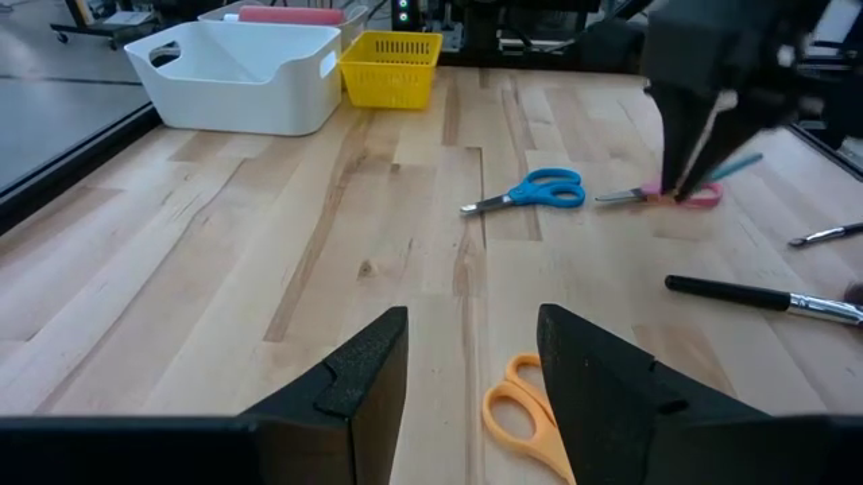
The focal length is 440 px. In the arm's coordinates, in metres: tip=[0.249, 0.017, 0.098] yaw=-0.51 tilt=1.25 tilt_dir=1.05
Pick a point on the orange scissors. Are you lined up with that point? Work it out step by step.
Orange scissors: pixel (544, 446)
Where the gripper would land if it went straight down: below the picture
Error right in the picture ≈ 0.041 m
Error up in the picture ≈ 0.025 m
Picture right, in the arm's axes = (cos(yaw), sin(yaw)) = (cos(-0.51), sin(-0.51)) = (0.873, -0.488)
Picture up, in the arm's axes = (-sin(yaw), cos(yaw)) = (0.488, 0.873)
Move = error right × picture right + error up × picture up = 0.041 × (0.873, -0.488) + 0.025 × (0.488, 0.873) = (0.048, 0.002) m
Target = tip + move = (0.249, 0.017) + (0.048, 0.002) = (0.297, 0.019) m
Distance to move = √(0.048² + 0.002²) = 0.048 m
Lined up (within 0.02 m)? 0.048 ≥ 0.02, so no
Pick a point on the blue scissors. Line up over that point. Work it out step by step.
Blue scissors: pixel (529, 193)
Where the gripper would land if it went straight down: below the picture
Error right in the picture ≈ 0.072 m
Error up in the picture ≈ 0.250 m
Picture right, in the arm's axes = (cos(yaw), sin(yaw)) = (cos(-0.51), sin(-0.51)) = (0.873, -0.488)
Picture up, in the arm's axes = (-sin(yaw), cos(yaw)) = (0.488, 0.873)
Move = error right × picture right + error up × picture up = 0.072 × (0.873, -0.488) + 0.250 × (0.488, 0.873) = (0.185, 0.183) m
Target = tip + move = (0.249, 0.017) + (0.185, 0.183) = (0.434, 0.200) m
Distance to move = √(0.185² + 0.183²) = 0.260 m
Already lined up (within 0.02 m)? 0.260 ≥ 0.02, so no
